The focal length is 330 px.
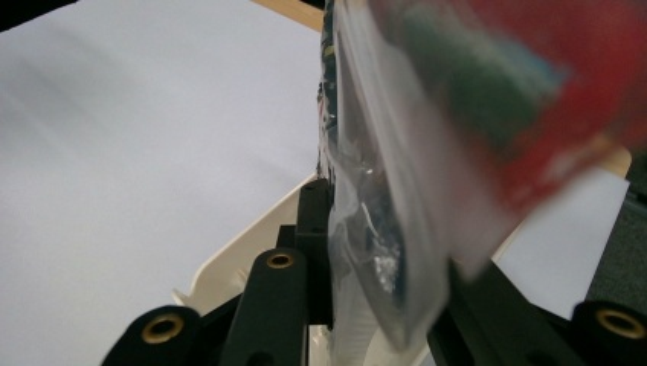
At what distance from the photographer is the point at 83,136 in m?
0.373

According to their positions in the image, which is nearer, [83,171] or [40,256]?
[40,256]

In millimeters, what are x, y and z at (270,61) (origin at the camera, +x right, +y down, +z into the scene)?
(-69, -164, 442)

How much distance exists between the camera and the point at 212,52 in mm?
454

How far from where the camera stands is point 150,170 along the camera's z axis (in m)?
0.346

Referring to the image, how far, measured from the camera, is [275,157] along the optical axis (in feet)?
1.156

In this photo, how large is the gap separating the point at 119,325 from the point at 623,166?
1.683ft

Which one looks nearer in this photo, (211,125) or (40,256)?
(40,256)

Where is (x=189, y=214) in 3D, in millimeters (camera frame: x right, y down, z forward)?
(-127, 29, 317)

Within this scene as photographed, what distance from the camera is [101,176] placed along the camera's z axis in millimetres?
343

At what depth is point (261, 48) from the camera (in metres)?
0.459

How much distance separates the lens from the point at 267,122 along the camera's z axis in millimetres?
380

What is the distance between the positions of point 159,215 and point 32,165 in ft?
0.542

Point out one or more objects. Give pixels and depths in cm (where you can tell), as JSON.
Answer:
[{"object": "bag", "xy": [395, 153]}, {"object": "tray", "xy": [229, 258], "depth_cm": 24.8}]

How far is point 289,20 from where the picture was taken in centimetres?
49.8

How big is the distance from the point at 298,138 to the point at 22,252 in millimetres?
278

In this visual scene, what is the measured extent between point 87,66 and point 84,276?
1.004ft

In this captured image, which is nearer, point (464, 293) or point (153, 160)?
point (464, 293)
